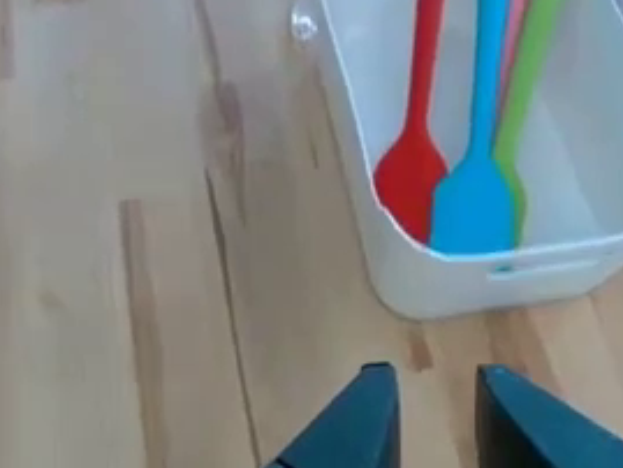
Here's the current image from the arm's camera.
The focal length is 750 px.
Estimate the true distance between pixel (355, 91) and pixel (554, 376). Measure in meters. 0.183 m.
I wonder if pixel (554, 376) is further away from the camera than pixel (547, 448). Yes.
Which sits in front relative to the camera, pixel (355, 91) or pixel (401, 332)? Pixel (401, 332).
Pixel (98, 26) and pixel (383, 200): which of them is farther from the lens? Pixel (98, 26).
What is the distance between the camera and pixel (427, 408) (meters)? 0.333 m.
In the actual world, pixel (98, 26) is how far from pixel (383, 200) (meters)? 0.190 m.
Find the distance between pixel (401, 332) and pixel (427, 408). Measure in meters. 0.038 m.
